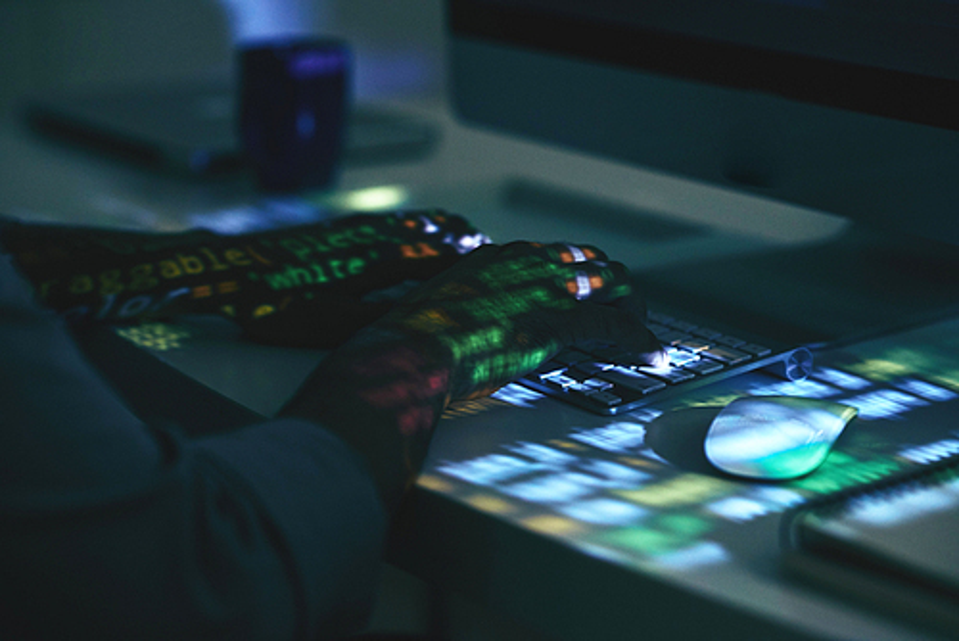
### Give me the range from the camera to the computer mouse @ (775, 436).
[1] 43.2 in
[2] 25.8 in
2

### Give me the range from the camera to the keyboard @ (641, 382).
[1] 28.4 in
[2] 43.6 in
1

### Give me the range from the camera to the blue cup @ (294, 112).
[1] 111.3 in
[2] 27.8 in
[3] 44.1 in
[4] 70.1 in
3

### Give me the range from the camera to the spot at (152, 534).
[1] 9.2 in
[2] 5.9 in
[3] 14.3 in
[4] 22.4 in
4

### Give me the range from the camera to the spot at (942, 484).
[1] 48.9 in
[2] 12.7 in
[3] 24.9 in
3

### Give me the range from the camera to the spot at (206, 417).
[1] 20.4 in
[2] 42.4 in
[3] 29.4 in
3

